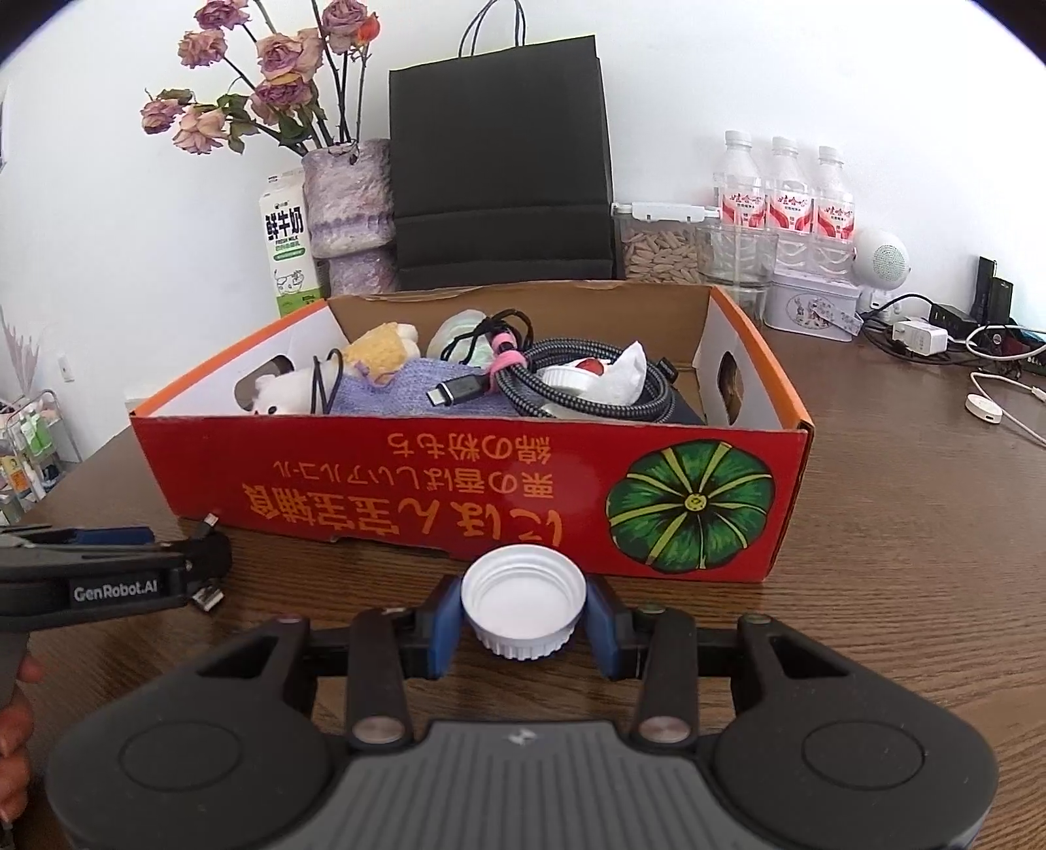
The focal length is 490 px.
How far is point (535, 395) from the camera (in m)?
0.215
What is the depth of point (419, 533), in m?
0.199
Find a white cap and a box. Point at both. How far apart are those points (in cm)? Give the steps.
White cap: pixel (524, 592), depth: about 14.5 cm
Box: pixel (699, 503), depth: about 16.2 cm
Difference across the image: about 6.6 cm
Depth difference = 16.2 - 14.5 = 1.7 cm
Total distance = sqrt(difference across the image^2 + depth difference^2) = sqrt(6.6^2 + 1.7^2) = 6.8 cm
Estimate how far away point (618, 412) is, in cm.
20.7
